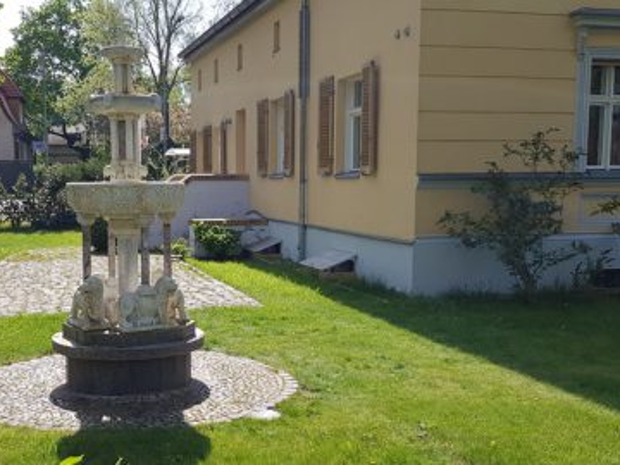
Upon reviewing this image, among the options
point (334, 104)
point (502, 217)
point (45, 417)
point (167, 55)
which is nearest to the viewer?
point (45, 417)

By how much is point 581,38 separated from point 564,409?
638cm

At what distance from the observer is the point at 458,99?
10.1 m

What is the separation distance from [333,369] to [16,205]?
1863 cm

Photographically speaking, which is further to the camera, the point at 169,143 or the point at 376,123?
the point at 169,143

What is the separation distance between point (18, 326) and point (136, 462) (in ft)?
14.2

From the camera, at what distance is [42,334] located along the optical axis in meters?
7.66

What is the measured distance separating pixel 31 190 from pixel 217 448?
20865 millimetres

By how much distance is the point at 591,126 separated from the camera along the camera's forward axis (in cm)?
1103

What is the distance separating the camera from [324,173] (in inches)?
521

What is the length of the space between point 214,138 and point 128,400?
55.3 ft

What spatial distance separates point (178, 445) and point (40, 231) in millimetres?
18826

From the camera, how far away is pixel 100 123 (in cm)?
4827

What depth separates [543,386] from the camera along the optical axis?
6197 mm

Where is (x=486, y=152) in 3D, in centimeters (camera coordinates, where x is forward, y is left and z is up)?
(1025, -228, 104)

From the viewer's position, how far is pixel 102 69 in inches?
1637

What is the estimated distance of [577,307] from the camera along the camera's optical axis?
970 centimetres

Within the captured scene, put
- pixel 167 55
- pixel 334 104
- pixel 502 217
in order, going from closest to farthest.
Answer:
pixel 502 217 < pixel 334 104 < pixel 167 55

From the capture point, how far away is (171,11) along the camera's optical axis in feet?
130

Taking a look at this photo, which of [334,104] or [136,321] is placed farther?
[334,104]

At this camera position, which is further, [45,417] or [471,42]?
[471,42]

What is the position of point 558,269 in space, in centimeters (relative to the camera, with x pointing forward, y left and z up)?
(1068, -332, -50)

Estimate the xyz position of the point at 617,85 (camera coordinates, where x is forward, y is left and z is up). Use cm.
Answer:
(1109, -424, 204)
